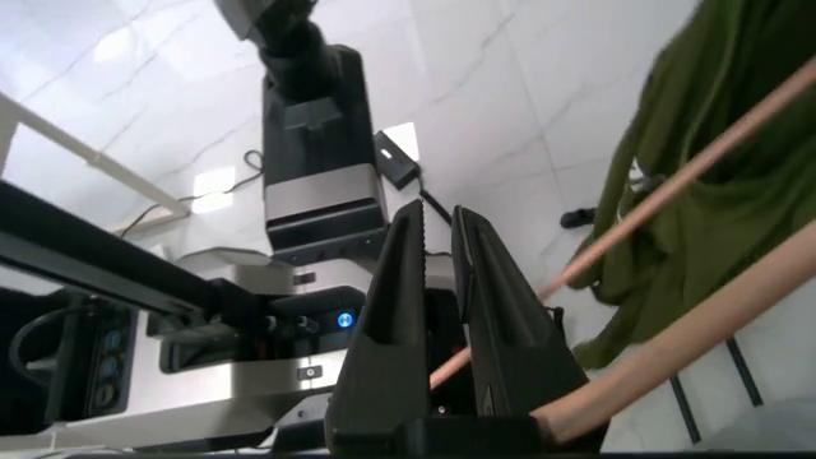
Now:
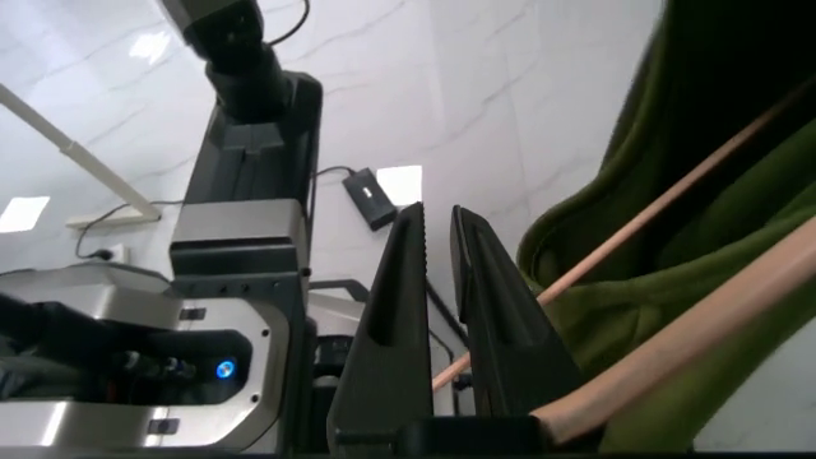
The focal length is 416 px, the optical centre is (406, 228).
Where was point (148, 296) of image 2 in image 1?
[263, 269]
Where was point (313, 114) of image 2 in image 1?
[360, 83]
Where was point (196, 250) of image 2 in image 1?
[290, 224]
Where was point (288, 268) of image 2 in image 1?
[375, 225]
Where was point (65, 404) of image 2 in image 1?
[230, 365]
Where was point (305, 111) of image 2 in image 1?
[353, 82]
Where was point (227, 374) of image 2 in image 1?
[348, 323]
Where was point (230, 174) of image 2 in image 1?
[298, 150]
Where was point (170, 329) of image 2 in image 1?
[289, 294]
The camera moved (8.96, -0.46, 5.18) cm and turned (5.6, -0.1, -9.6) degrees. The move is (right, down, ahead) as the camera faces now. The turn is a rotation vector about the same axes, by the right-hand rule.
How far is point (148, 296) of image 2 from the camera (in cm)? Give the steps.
Match in image 1: (263, 269)
Lens distortion: small
With the camera's turn undone = (263, 269) rotated by (-5.6, 0.1, 9.6) degrees = (254, 286)
Shift in x = 254 - 148 = 106 px
Pixels from centre = 254 - 406 = -152 px
Depth = (focal length * move right - pixels from centre * move ahead) / shift = (416 * 8.96 - (-152) * 5.18) / 106 = (3727.36 - (-787.36)) / 106 = 4514.72 / 106 = 42.6 cm
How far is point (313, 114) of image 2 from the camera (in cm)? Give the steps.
Match in image 1: (360, 83)
Lens distortion: small
With the camera's turn undone = (360, 83) rotated by (-5.6, 0.1, 9.6) degrees = (383, 122)
Shift in x = 383 - 313 = 70 px
Pixels from centre = 383 - 406 = -23 px
Depth = (focal length * move right - pixels from centre * move ahead) / shift = (416 * 8.96 - (-23) * 5.18) / 70 = (3727.36 - (-119.14)) / 70 = 3846.5 / 70 = 55.0 cm
